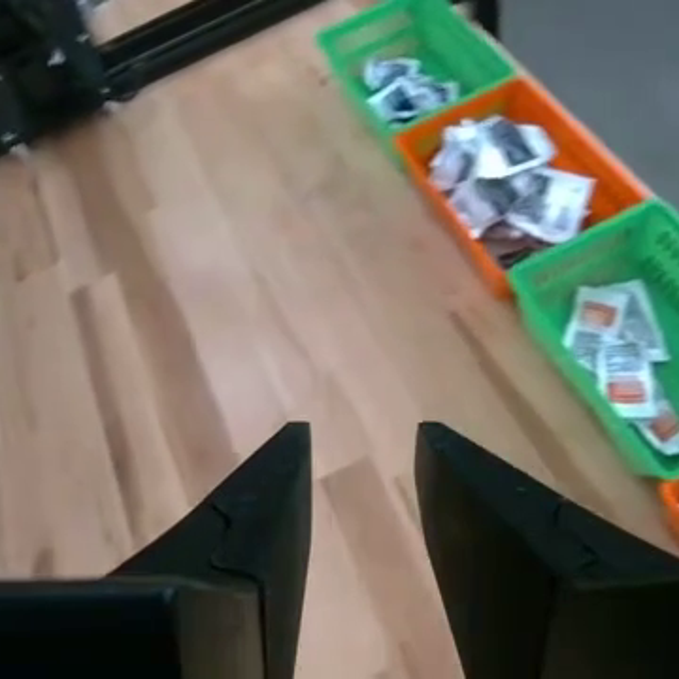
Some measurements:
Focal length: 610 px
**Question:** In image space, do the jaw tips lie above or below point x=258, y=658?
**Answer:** above

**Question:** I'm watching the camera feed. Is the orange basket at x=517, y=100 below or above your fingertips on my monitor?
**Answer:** above

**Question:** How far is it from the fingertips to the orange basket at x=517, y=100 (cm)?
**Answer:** 43.7 cm

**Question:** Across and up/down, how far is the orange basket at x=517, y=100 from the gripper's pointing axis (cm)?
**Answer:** right: 14.6 cm, up: 6.3 cm

